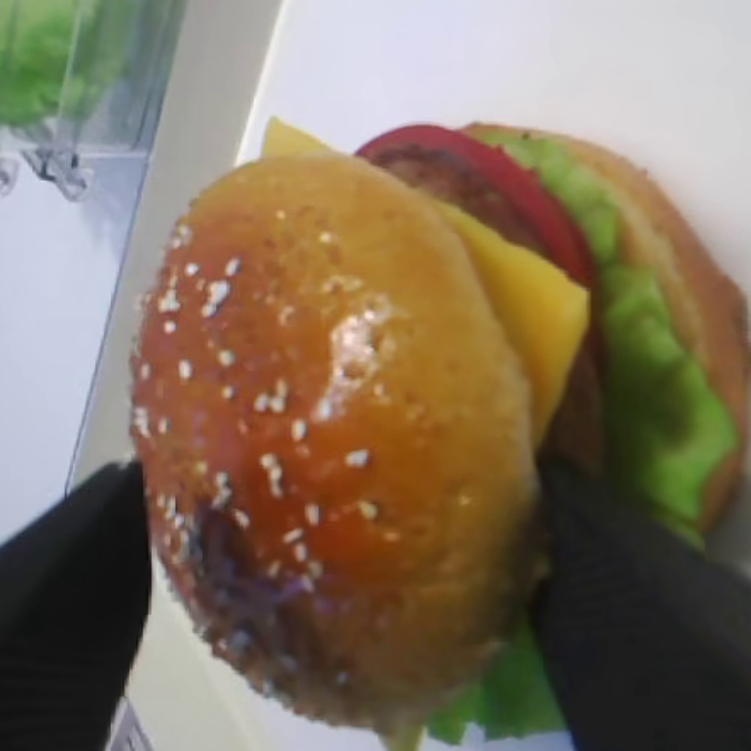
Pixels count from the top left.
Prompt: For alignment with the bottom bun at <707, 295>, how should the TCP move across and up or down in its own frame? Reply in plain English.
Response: The gripper should go 6.1 cm right and 3.0 cm up.

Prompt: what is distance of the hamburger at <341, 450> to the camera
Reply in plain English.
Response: 9.1 cm from the camera.

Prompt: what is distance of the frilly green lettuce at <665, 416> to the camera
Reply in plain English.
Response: 12.9 cm from the camera.

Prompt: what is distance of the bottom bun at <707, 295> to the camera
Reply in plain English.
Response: 13.5 cm from the camera.

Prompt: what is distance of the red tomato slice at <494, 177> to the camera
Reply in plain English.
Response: 12.8 cm from the camera.

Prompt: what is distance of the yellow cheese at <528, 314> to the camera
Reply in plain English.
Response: 10.6 cm from the camera.

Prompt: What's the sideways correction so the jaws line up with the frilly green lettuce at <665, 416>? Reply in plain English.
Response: Roughly 5.1 cm right.

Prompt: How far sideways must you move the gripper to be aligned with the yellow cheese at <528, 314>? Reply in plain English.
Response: For the yellow cheese at <528, 314>: 2.5 cm right.

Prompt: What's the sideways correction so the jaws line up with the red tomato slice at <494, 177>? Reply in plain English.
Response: 2.5 cm right.

